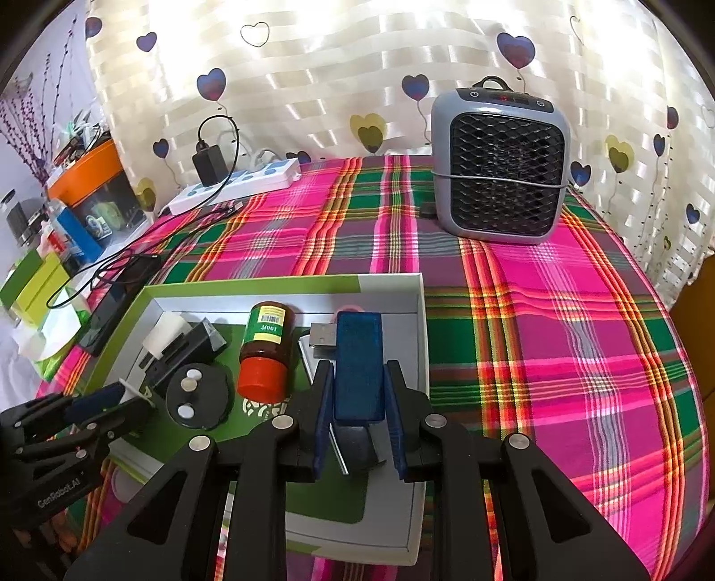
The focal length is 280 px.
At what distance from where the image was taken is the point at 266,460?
2.35 inches

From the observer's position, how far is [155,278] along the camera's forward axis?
0.272m

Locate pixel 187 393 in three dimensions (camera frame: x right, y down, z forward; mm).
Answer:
(-101, 56, 135)

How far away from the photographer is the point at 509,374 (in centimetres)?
13.8

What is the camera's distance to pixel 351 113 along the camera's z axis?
372 millimetres

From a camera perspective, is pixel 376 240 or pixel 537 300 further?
pixel 376 240

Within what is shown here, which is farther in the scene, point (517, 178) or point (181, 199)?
point (181, 199)

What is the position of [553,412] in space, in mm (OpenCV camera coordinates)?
(110, 63, 115)

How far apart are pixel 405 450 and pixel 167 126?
0.649 metres

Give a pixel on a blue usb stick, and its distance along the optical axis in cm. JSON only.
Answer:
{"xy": [359, 364], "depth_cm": 11.5}

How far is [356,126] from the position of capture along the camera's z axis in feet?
1.274

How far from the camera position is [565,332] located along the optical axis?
0.147 m

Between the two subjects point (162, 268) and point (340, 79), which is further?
point (340, 79)

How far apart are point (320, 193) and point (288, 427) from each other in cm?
31.9

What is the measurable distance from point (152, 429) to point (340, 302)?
0.540 ft

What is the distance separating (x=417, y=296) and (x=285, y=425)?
4.58 inches

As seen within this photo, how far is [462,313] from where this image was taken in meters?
0.175

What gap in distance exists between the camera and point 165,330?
17.6 cm
